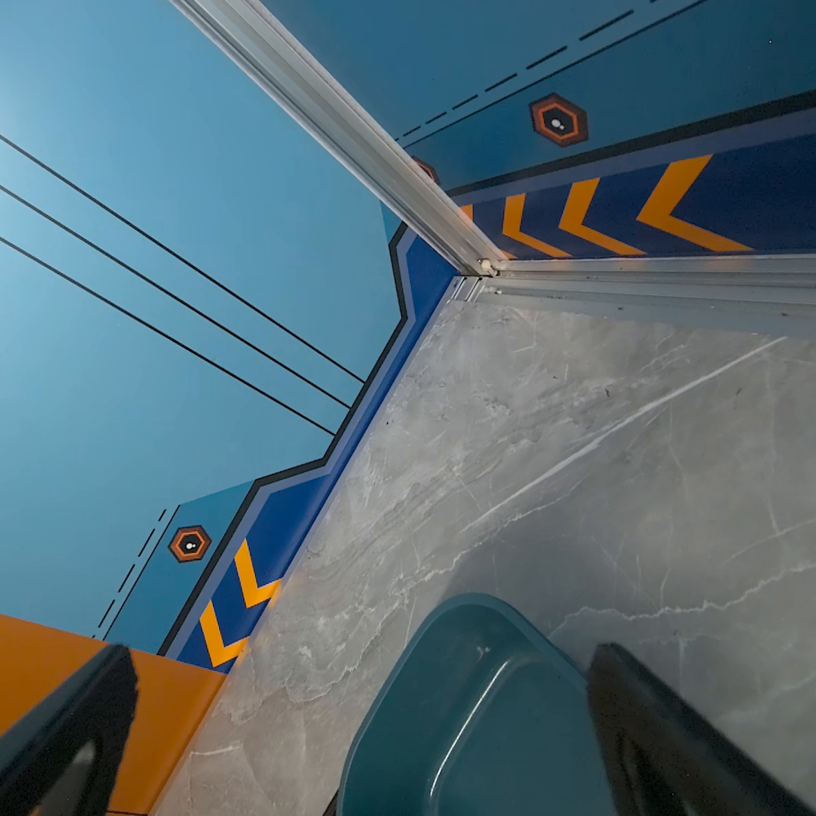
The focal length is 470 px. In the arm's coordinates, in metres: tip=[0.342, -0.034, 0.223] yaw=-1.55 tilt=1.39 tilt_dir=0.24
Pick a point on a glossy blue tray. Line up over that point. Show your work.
Glossy blue tray: pixel (473, 750)
Spot straight below the gripper: (760, 792)
Offset right in the image ≈ -0.136 m
Offset up in the image ≈ 0.035 m
Image right, in the arm's axes = (cos(yaw), sin(yaw)) = (cos(-1.55), sin(-1.55)) = (0.021, -1.000)
Image up, in the arm's axes = (-sin(yaw), cos(yaw)) = (1.000, 0.021)
Move = offset right * image right + offset up * image up = -0.136 * (0.021, -1.000) + 0.035 * (1.000, 0.021) = (0.032, 0.137) m
Target = tip + move = (0.342, -0.034) + (0.032, 0.137) = (0.374, 0.103) m
Length of the move = sqrt(0.032^2 + 0.137^2) = 0.141 m
Lined up before moving (within 0.02 m)? 0.141 >= 0.02, so no
